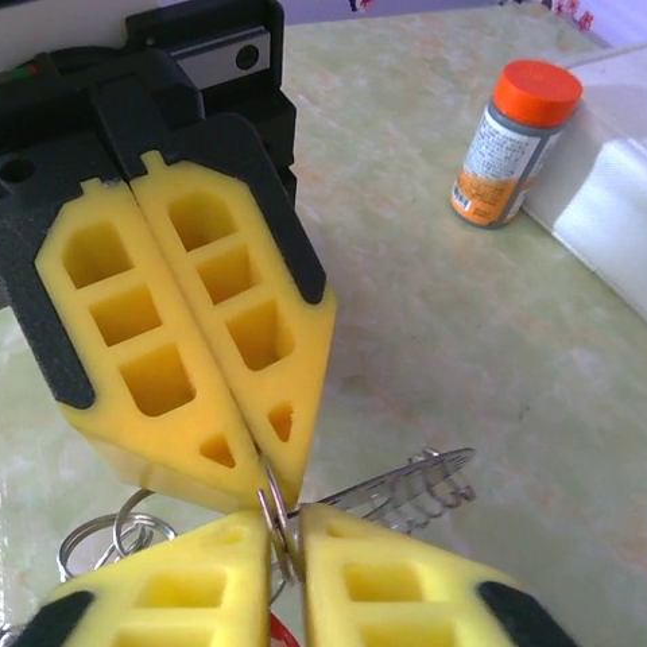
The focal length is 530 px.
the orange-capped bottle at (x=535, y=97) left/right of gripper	Right.
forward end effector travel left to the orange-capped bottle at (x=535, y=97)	11.1 inches.
